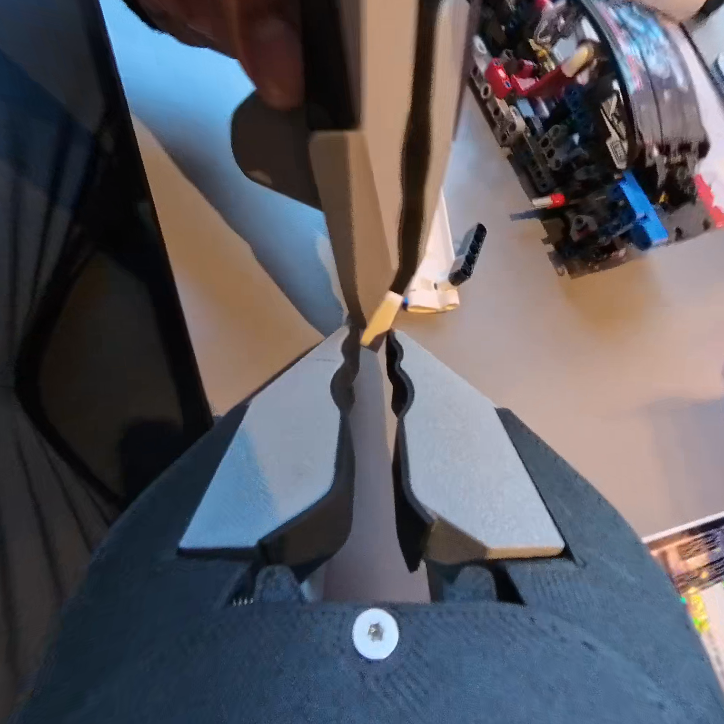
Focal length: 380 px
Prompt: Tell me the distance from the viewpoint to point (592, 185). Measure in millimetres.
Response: ~223 millimetres

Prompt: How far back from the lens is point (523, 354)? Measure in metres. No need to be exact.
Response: ~0.20 metres

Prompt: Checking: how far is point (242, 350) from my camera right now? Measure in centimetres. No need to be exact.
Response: ~15 centimetres

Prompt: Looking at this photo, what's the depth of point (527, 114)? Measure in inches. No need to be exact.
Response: ~10 inches

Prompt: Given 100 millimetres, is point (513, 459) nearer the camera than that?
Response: yes

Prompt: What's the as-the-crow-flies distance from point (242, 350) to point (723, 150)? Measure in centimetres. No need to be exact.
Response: ~49 centimetres

